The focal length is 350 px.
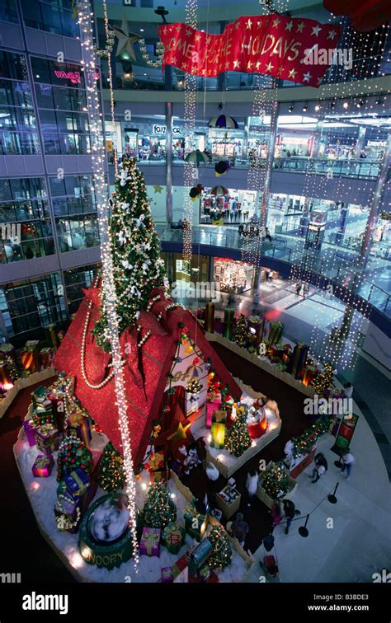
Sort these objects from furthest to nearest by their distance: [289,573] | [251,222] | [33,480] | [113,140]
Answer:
[113,140], [251,222], [33,480], [289,573]

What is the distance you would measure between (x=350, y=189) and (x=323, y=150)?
36.2 feet

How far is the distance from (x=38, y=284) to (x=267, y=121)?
16798mm

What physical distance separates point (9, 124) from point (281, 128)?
643 inches

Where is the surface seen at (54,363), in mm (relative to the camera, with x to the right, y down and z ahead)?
(-3826, 1394, 9531)

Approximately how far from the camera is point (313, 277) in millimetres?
14508

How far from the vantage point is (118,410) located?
7.55 metres

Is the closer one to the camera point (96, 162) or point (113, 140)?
point (96, 162)

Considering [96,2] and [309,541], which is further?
[96,2]

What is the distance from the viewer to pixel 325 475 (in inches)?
358

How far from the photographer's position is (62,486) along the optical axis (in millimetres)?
7305

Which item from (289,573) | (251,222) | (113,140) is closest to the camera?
(289,573)

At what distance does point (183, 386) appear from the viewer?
28.8 feet

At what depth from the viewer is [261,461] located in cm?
900

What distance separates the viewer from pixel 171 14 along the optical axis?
57.2 ft

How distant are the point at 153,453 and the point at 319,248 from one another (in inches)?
525

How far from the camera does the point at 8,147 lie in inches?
507

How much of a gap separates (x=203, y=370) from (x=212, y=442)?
81.4 inches

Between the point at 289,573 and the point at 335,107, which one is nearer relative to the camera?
the point at 289,573

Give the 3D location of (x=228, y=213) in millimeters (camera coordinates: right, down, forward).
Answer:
(1981, -5942, 21422)

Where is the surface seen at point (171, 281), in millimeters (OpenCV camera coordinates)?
(-1453, -1798, 21047)

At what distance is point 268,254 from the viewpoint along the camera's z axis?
53.3ft

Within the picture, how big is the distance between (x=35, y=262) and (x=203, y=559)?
11.9 meters
